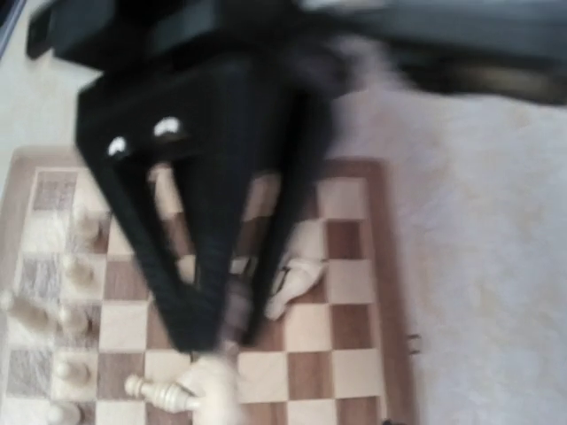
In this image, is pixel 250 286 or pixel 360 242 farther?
pixel 360 242

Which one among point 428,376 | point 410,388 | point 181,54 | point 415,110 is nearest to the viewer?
point 181,54

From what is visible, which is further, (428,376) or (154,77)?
(428,376)

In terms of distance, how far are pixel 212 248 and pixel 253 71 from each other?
0.046 meters

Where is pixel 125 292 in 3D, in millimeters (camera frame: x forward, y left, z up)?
(280, 99, -51)

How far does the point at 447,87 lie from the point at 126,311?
0.780ft

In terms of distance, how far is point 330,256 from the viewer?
31.0cm

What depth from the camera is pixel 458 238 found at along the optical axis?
14.06 inches

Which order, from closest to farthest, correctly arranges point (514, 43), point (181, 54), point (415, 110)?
point (514, 43), point (181, 54), point (415, 110)

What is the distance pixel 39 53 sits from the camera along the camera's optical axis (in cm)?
11.0

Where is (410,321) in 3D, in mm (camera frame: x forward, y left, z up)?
(323, -97, -81)

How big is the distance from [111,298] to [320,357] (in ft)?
0.456

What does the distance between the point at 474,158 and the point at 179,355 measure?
0.304m

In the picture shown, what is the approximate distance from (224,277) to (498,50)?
8.3 cm

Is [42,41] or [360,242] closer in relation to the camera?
[42,41]

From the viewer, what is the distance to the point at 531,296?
1.128 ft

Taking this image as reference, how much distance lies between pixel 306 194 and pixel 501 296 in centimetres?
27.6

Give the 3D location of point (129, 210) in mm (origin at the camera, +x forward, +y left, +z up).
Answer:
(128, 44, 1)

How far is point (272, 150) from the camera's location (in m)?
0.142

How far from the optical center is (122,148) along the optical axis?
0.406ft

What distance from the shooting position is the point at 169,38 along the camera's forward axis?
0.325ft

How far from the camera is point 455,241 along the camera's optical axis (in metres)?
0.356

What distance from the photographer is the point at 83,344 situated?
26.3cm
